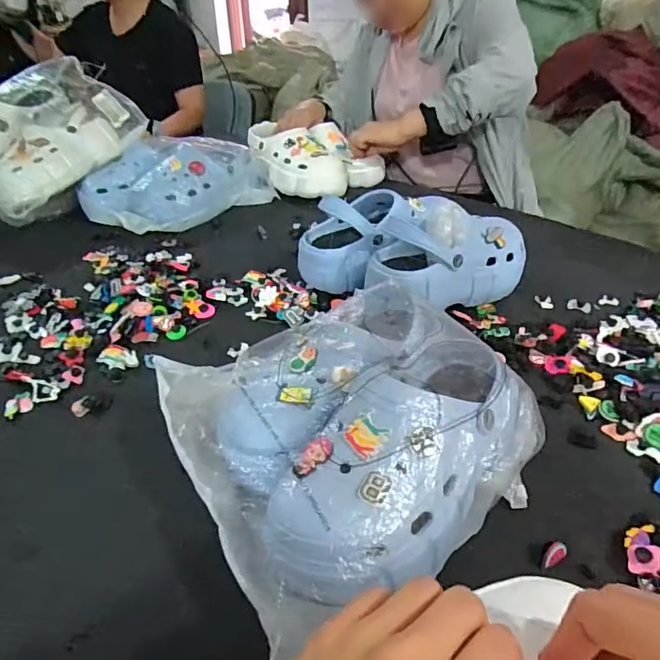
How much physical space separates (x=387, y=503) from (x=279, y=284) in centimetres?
41.9

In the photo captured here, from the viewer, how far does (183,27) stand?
1.576 m

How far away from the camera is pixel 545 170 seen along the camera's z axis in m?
1.671

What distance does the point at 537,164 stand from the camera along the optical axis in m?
1.694

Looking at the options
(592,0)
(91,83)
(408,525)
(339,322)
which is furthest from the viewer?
(592,0)

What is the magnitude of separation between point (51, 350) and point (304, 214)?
483mm

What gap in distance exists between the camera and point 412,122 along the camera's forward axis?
3.028ft

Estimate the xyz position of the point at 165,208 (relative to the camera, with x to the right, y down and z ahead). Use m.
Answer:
(-0.271, -0.200, 0.828)

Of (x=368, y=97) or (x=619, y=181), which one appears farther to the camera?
(x=619, y=181)

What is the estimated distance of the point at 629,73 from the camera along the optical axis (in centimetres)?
184.6

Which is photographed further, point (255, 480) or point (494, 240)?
point (494, 240)

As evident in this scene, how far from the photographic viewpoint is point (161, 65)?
1584 mm

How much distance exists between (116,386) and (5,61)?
189.4 centimetres

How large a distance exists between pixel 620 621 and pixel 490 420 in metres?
0.201

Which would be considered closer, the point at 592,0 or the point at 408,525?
the point at 408,525

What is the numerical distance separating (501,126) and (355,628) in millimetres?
1052

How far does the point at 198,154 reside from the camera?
34.84 inches

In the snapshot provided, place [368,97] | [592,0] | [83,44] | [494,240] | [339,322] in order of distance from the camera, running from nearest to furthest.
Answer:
[339,322], [494,240], [368,97], [83,44], [592,0]

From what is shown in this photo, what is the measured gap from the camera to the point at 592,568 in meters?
0.372

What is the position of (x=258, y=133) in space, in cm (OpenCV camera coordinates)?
(-14.4, -39.4, 101.0)

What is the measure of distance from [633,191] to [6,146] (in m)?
1.920

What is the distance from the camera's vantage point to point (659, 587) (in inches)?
14.17

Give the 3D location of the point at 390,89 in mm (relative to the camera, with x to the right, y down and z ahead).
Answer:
(132, -527, 1103)
